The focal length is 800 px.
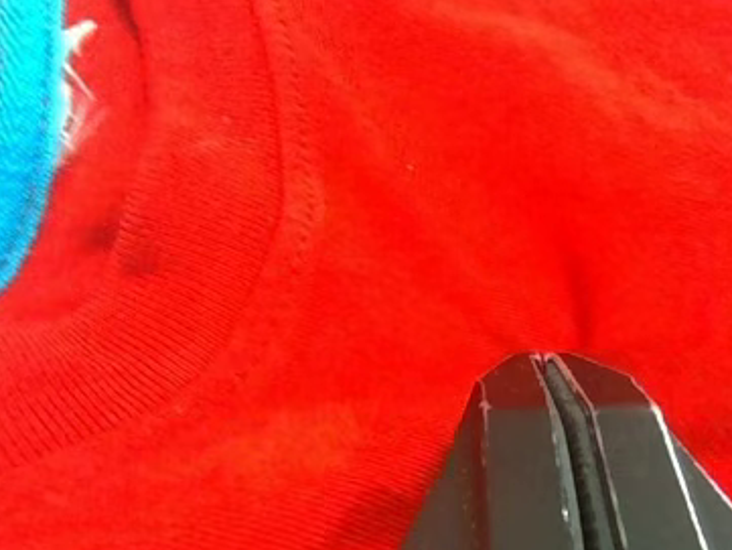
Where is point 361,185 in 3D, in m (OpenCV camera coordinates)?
(0.000, -0.012, 0.110)

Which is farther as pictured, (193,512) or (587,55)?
(587,55)

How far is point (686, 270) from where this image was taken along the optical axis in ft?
0.34

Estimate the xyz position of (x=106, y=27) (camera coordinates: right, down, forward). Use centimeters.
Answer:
(-3.9, -3.7, 12.6)

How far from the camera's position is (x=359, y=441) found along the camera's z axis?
0.09 metres

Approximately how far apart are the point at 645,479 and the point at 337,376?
0.145 feet

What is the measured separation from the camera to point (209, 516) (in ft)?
0.28

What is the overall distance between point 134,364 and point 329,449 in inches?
1.01

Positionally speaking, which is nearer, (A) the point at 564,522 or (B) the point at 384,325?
(A) the point at 564,522

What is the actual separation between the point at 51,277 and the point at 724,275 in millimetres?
88

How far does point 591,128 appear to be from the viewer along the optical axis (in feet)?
0.37

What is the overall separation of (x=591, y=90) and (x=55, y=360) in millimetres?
80

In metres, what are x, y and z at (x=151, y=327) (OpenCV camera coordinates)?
(-0.026, 0.006, 0.100)

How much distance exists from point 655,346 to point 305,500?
4.8 centimetres

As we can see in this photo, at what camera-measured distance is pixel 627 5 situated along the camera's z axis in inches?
4.91

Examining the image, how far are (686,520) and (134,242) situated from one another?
0.242ft

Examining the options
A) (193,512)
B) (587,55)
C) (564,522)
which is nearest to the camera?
(564,522)

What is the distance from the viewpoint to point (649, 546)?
0.06 m

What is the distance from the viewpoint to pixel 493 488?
0.07 metres

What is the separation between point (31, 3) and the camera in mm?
126

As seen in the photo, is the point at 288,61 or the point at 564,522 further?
the point at 288,61

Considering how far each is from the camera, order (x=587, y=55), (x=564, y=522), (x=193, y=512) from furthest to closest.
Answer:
(x=587, y=55) > (x=193, y=512) > (x=564, y=522)

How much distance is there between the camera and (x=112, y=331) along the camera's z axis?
0.10 metres
